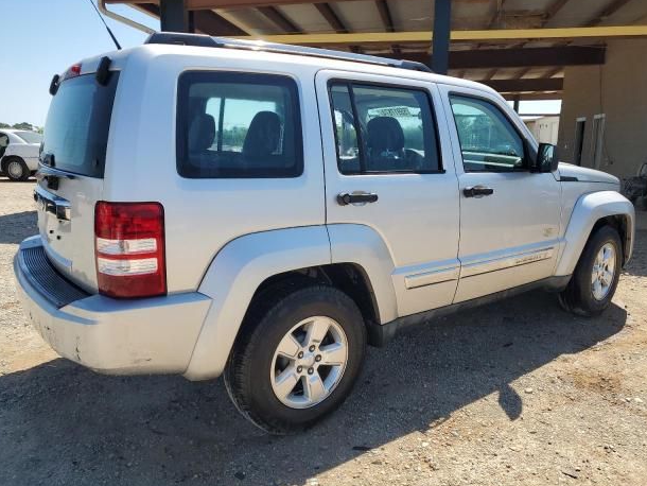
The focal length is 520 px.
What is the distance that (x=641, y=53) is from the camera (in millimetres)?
12121

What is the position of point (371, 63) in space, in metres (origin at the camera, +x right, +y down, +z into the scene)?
(0.29, -1.10, 3.14)

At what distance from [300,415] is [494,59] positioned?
13.0 metres

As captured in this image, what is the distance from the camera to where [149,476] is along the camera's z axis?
7.92ft

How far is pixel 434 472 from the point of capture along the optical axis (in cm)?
248

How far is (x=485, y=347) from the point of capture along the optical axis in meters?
3.93

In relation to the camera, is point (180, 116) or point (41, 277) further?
point (41, 277)

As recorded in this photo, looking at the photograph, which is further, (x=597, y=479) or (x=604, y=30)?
(x=604, y=30)

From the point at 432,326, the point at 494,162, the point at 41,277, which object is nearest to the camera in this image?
the point at 41,277

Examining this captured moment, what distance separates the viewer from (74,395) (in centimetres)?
312

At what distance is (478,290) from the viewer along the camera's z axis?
3.52m

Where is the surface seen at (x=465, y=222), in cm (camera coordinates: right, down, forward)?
(89, -13, 326)

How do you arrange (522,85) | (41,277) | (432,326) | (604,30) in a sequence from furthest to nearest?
(522,85) → (604,30) → (432,326) → (41,277)

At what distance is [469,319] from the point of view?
4.48 meters

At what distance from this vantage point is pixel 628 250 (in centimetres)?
476

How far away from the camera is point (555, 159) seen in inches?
147

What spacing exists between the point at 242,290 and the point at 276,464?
0.90 metres

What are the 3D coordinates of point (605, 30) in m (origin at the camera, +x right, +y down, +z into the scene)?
(4.40, -3.32, 8.07)

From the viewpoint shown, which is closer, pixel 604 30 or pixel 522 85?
pixel 604 30

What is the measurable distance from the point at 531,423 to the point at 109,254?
2396mm

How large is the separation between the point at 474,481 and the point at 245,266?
1.47 meters

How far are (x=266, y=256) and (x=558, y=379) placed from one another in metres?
2.26

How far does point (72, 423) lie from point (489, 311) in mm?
3471
